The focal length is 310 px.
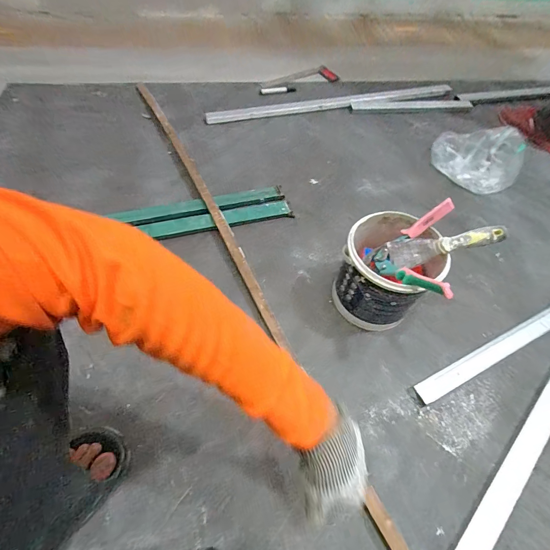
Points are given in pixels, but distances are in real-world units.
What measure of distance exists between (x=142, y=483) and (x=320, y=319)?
448 mm

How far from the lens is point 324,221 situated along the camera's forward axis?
828mm

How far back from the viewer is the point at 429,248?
574 mm

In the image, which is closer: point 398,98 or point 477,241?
point 477,241

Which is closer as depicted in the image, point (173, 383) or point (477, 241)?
point (477, 241)

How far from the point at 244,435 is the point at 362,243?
0.46 meters

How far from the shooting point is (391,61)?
144.0cm

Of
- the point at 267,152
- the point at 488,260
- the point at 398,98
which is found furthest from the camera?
the point at 398,98

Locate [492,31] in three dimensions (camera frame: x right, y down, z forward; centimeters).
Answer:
(113.4, -127.3, 163.0)

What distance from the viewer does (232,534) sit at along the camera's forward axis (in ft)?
1.64

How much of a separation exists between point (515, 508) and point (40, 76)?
6.606 ft

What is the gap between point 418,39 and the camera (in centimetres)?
135.8

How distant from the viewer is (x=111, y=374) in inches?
24.85

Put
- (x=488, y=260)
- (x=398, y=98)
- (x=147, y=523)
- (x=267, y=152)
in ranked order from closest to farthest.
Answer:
1. (x=147, y=523)
2. (x=488, y=260)
3. (x=267, y=152)
4. (x=398, y=98)

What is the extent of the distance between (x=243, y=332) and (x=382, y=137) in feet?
3.39

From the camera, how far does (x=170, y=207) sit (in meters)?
0.86

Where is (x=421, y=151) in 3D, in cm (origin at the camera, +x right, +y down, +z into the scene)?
(47.0, -39.7, 100.3)

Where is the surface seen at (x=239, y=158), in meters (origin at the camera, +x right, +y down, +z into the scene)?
(-0.116, -0.378, 1.014)

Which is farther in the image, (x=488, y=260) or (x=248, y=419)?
(x=488, y=260)

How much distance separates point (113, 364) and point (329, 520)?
1.607ft

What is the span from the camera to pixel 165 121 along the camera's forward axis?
1073mm

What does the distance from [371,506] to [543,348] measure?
1.622 feet

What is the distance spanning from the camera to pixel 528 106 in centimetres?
106.6
